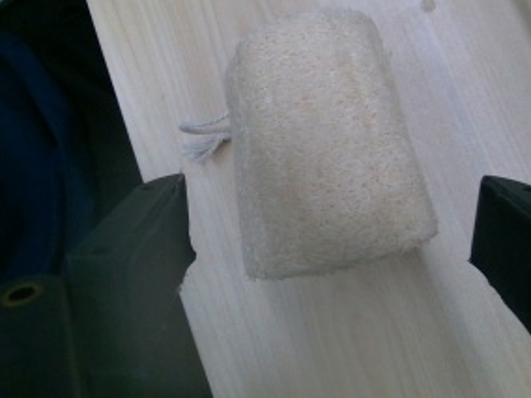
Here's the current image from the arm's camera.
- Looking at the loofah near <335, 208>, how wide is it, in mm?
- The loofah near <335, 208>: about 55 mm.
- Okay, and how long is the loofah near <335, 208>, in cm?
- 7.8 cm or so.
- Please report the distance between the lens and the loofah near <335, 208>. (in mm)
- Around 115 mm.
